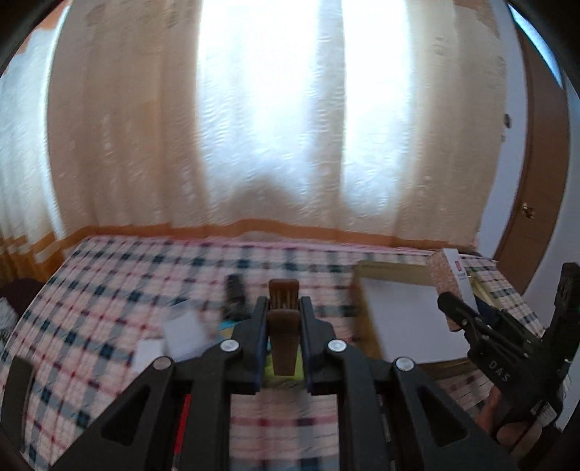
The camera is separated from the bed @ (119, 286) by 0.301 m.
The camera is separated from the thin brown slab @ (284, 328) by 0.100 m.
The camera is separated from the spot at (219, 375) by 0.059 m.
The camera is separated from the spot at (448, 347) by 0.240 m.
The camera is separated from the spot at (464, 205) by 0.429 m.
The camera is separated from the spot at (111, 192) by 0.373 m.
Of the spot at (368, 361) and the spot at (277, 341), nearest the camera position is the spot at (368, 361).
